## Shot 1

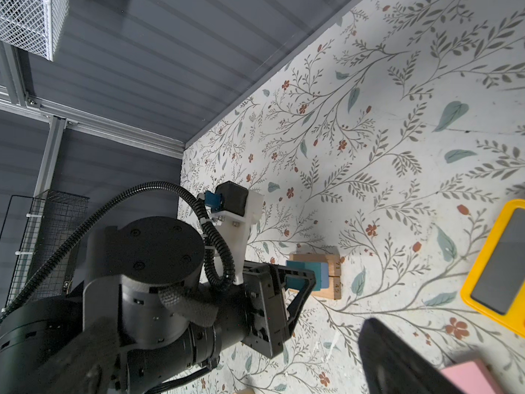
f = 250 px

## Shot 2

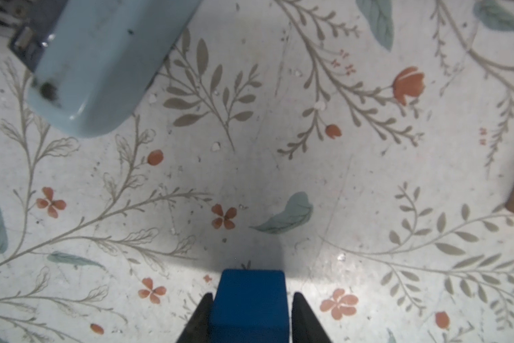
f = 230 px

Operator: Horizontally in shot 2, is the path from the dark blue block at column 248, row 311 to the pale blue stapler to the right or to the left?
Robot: left
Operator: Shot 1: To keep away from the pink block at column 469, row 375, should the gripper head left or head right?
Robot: left
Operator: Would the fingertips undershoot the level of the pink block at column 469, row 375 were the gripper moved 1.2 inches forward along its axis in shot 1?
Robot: yes
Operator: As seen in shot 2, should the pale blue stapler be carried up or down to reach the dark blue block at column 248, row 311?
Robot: down
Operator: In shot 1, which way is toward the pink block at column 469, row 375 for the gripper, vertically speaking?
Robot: down
